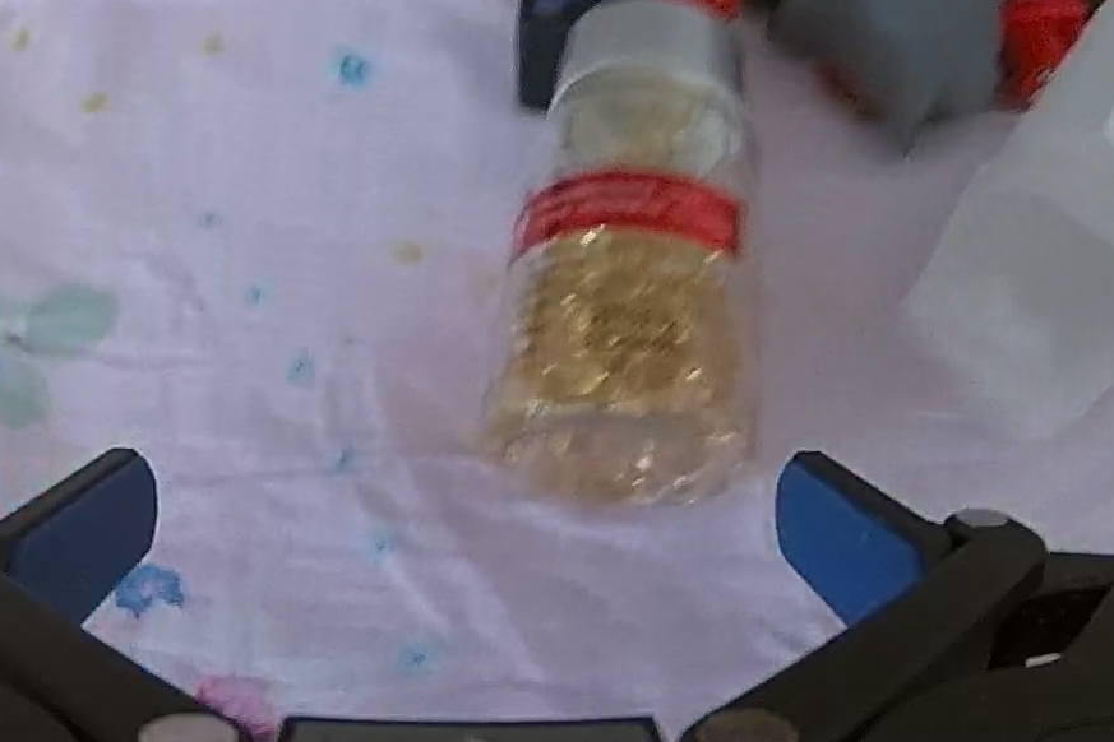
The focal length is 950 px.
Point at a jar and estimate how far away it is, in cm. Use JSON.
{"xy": [623, 393], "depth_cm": 14.4}
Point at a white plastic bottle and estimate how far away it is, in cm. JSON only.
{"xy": [1055, 272], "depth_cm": 14.0}
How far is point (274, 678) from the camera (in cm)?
15.1
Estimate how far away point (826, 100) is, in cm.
22.3
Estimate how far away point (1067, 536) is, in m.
0.160
